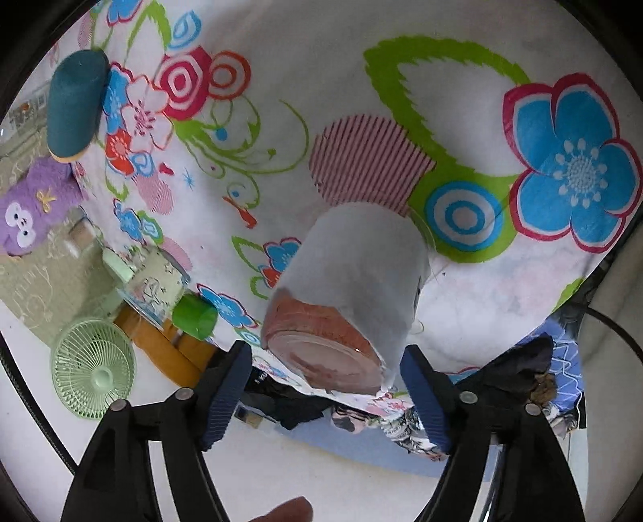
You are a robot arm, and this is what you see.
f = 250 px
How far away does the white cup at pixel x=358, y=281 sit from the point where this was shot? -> Roughly 8.2 centimeters.
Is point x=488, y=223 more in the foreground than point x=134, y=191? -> Yes.
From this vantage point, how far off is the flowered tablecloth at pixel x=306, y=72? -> Its depth is about 7.6 centimeters.
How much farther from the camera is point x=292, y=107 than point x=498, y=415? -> Roughly 3.0 centimeters.
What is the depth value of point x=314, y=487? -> It's roughly 100.8 centimeters from the lens.
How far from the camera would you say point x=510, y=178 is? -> Looks like 7.6 centimeters.
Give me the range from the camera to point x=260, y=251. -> It's roughly 17.9 centimeters from the lens.
